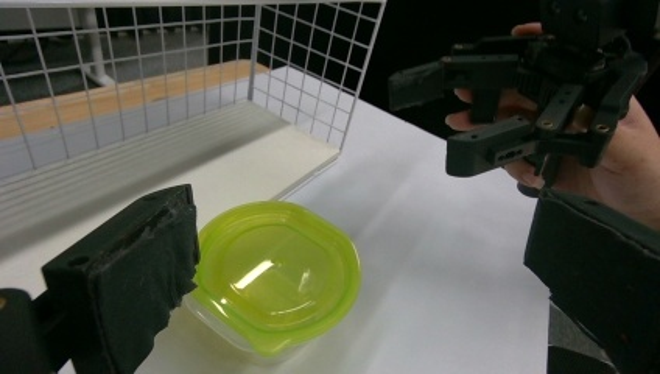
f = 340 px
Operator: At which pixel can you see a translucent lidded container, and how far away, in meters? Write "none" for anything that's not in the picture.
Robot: x=274, y=275, 0.205 m
